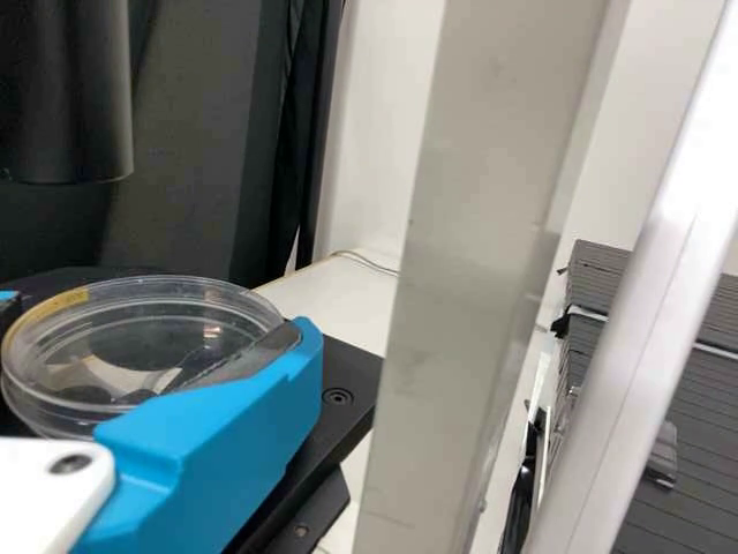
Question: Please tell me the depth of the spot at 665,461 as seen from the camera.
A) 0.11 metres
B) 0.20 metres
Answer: B) 0.20 metres

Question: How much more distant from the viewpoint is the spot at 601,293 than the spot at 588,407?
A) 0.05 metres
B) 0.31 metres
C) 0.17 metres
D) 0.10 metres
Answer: C) 0.17 metres

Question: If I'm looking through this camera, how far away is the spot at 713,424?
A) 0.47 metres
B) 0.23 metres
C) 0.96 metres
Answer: B) 0.23 metres

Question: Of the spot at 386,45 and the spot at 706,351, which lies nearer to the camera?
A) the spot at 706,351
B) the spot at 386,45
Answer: A) the spot at 706,351

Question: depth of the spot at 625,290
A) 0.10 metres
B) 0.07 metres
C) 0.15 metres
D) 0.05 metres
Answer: C) 0.15 metres

